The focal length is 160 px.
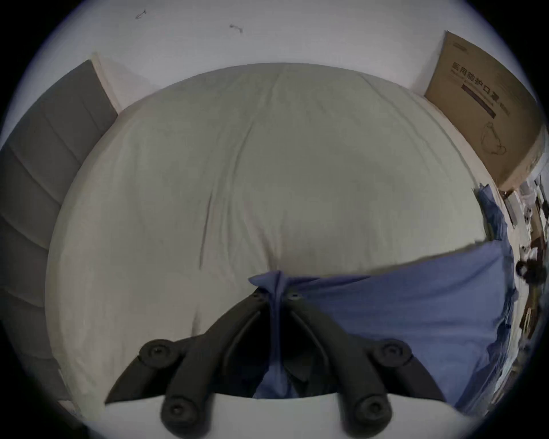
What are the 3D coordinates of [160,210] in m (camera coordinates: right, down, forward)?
(-0.118, -0.010, 0.141)

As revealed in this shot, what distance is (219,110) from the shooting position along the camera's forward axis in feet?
0.730

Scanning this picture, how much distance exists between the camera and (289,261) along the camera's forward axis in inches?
4.66

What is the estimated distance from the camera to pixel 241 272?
0.380ft

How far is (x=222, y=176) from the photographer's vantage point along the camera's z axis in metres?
0.155

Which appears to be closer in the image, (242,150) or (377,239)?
(377,239)

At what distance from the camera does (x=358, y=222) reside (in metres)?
0.131

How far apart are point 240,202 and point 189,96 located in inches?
14.23

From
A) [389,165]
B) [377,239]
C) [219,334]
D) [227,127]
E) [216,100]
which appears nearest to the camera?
[219,334]

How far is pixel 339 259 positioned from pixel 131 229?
0.678 ft

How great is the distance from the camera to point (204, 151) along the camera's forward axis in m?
0.174

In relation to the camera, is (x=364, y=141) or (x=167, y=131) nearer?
(x=364, y=141)

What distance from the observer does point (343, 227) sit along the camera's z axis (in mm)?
129

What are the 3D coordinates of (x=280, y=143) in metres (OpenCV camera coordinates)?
(0.007, -0.089, 0.175)

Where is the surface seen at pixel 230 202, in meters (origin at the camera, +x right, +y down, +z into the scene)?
(-0.040, -0.016, 0.142)

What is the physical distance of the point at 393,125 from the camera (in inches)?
8.25

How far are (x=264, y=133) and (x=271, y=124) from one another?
0.078ft

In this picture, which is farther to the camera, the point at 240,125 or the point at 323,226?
the point at 240,125

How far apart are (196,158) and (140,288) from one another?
0.152 meters

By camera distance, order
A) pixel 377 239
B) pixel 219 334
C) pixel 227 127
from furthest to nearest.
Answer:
pixel 227 127, pixel 377 239, pixel 219 334

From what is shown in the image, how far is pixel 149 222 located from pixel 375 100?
47.2 cm

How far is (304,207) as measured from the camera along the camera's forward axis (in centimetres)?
13.8

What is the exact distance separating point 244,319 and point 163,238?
0.110m
